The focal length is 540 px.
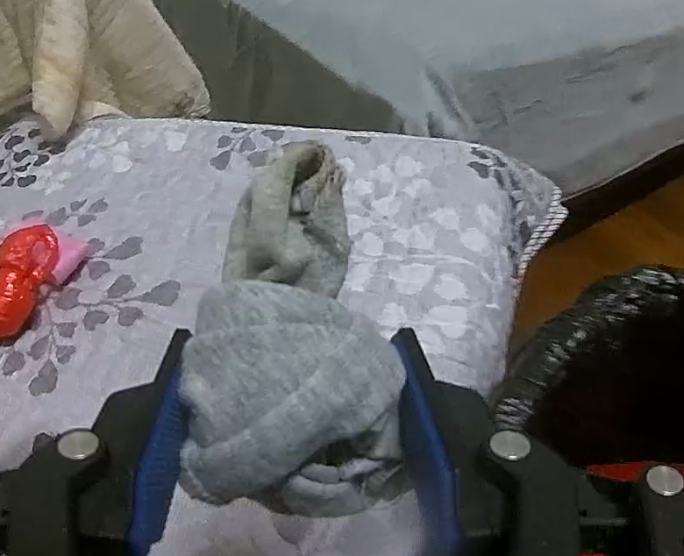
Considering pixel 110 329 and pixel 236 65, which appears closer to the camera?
pixel 110 329

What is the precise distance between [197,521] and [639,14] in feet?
3.58

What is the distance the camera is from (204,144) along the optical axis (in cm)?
47.2

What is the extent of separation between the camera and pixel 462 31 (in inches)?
28.96

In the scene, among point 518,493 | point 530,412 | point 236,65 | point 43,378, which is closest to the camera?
point 518,493

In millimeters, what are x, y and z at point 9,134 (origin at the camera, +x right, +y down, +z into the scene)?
(-397, -163, 537)

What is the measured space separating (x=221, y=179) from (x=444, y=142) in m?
0.19

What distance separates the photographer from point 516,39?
0.73m

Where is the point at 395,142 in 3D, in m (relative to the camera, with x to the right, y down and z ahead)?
(0.047, -0.115, 0.451)

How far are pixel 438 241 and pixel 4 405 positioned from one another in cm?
30.6

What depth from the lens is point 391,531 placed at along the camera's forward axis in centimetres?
22.7

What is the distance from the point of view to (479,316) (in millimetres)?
318

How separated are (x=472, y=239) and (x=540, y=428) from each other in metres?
0.15

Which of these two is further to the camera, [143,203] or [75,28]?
[75,28]

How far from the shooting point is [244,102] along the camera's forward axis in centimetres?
121.8

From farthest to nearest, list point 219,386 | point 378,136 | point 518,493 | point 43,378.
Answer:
point 378,136 → point 43,378 → point 219,386 → point 518,493

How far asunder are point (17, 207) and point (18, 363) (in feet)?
0.65

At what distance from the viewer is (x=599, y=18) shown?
807 mm

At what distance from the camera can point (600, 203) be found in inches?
42.34

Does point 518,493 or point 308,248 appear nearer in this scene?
point 518,493

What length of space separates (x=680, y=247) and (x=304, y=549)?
3.667 ft

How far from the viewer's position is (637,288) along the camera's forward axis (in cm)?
27.4

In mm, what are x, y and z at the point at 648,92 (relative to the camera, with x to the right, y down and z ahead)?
(613, -341, 889)
